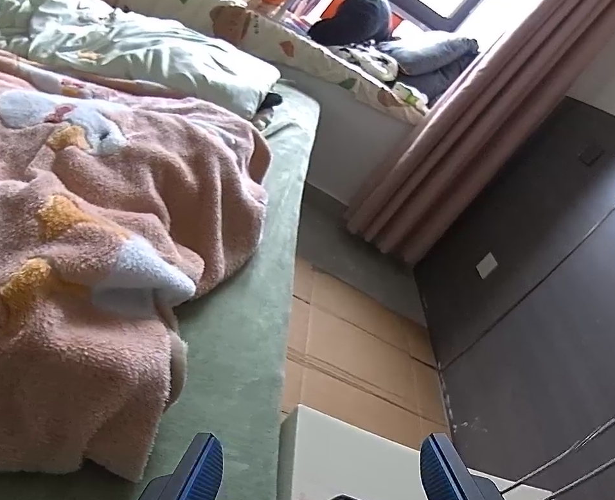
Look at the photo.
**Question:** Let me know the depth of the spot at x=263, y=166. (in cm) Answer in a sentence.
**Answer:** The spot at x=263, y=166 lies at roughly 60.8 cm from the camera.

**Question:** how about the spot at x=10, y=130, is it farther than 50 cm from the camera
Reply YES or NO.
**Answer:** NO

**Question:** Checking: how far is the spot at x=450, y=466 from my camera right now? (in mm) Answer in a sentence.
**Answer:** The z-distance from the camera to the spot at x=450, y=466 is 86 mm.

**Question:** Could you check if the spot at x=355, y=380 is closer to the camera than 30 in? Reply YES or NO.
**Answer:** NO

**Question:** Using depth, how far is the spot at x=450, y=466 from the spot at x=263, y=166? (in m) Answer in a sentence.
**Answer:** The actual distance between the spot at x=450, y=466 and the spot at x=263, y=166 is close to 0.565 m.

